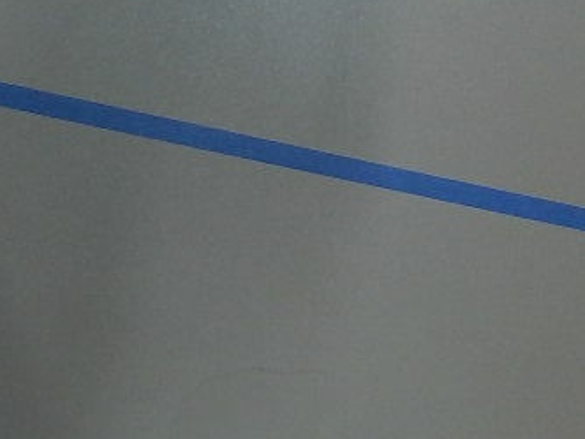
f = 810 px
the spot at pixel (562,376) depth (from camera)	36.9 centimetres.
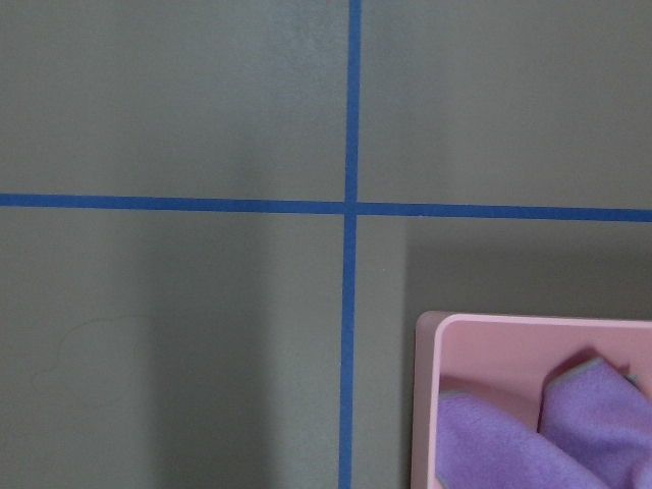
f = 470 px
the spot at pixel (11,189) depth (from camera)	37.6 centimetres.
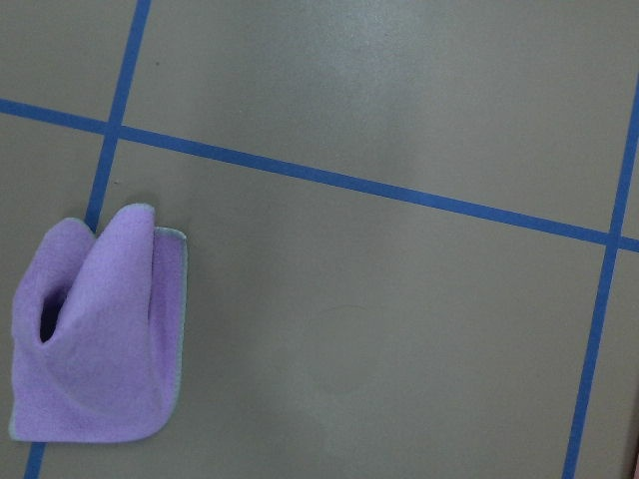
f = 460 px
the spot at pixel (34,81) depth (from camera)	34.1 centimetres.
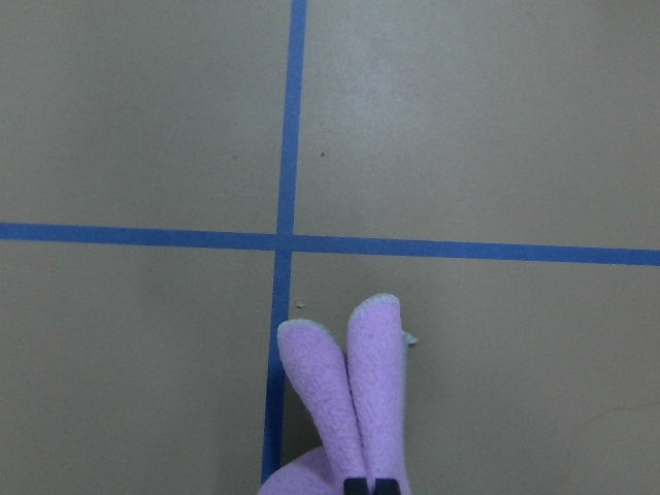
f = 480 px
the spot at pixel (3,396) depth (from camera)	26.3 centimetres.
